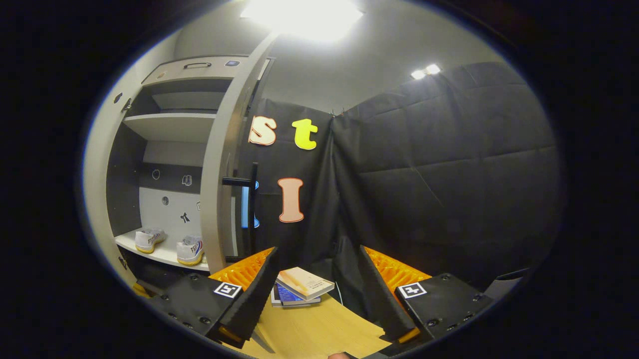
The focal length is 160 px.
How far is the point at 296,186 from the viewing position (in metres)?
1.087

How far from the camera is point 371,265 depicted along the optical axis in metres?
0.107

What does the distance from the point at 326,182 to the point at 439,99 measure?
958 mm

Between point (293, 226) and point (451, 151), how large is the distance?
104.1cm

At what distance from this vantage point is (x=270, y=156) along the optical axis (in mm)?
1015

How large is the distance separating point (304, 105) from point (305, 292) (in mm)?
1381

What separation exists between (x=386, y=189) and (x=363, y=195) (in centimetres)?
17.7

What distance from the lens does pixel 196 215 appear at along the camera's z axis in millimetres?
480

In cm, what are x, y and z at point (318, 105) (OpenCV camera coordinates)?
(-2.1, -72.4, 116.6)

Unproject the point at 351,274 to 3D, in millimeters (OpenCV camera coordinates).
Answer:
(204, 694, 900)

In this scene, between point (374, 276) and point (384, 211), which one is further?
point (384, 211)

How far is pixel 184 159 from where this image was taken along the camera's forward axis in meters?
0.467

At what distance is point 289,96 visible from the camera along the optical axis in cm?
106.5

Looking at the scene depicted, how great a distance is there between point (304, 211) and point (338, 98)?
109.4cm

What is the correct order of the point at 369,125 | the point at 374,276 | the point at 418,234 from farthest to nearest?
the point at 369,125
the point at 418,234
the point at 374,276

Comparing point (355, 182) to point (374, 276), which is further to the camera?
point (355, 182)

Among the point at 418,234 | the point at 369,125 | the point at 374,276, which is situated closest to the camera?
the point at 374,276

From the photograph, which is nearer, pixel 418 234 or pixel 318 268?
pixel 418 234

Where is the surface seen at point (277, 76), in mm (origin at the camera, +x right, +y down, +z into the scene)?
(-354, -990, 993)

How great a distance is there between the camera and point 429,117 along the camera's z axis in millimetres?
562

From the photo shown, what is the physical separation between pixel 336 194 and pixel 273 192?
0.446 m

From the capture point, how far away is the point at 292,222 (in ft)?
3.450

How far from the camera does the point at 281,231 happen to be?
3.314ft
